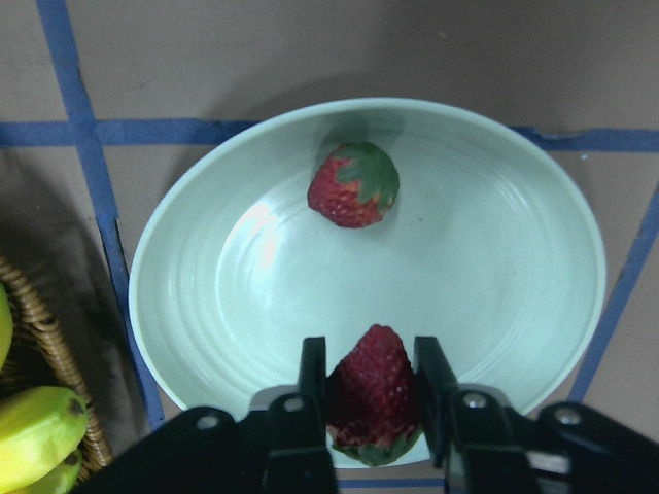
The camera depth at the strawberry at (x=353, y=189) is 162mm.
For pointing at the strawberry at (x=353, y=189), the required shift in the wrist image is up.
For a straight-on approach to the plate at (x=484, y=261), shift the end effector 51mm right and 20mm up.
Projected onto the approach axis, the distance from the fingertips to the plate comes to 58mm.
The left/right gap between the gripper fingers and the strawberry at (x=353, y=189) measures 6mm left.
